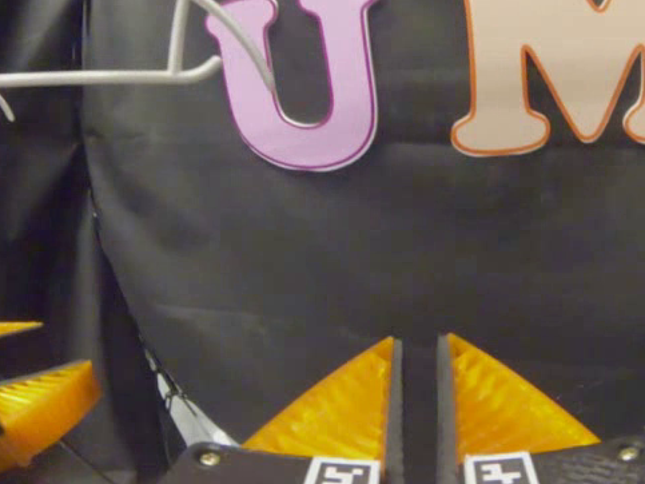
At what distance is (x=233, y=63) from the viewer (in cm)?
57.4

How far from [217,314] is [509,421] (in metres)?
0.740

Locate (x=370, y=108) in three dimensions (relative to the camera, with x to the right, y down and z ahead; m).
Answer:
(0.057, -0.187, 0.510)

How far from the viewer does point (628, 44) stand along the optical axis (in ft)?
1.072

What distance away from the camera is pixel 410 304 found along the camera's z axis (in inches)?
24.36

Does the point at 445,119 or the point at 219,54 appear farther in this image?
the point at 219,54

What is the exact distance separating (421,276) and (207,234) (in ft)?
1.175

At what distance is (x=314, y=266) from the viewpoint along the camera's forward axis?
2.150 feet

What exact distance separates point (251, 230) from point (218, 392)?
470 millimetres

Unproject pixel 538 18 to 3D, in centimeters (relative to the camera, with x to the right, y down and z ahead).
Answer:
(22.3, -26.6, 35.3)

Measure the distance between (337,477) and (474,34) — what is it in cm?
47.6

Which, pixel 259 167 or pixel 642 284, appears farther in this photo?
pixel 259 167

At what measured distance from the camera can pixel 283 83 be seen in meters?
0.552

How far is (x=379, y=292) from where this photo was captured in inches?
24.76

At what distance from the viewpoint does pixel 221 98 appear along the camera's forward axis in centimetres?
60.8

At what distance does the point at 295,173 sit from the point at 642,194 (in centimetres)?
46.8

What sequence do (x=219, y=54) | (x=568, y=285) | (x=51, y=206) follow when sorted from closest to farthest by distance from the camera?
1. (x=568, y=285)
2. (x=219, y=54)
3. (x=51, y=206)

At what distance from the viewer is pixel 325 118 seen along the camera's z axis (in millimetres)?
546

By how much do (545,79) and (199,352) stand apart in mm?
819

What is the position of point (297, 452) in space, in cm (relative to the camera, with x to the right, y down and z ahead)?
(-0.8, 5.1, 8.1)

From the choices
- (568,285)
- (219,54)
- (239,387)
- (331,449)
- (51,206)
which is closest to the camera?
(331,449)

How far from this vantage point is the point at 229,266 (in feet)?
2.362
